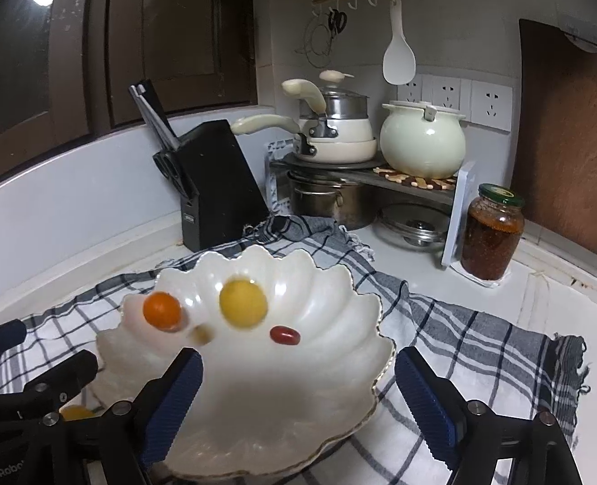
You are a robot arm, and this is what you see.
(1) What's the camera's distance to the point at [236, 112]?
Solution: Approximately 22.2 inches
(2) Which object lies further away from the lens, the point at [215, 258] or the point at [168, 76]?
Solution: The point at [168, 76]
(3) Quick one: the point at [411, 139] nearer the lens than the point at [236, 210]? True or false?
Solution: True
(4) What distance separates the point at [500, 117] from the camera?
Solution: Approximately 15.3 inches
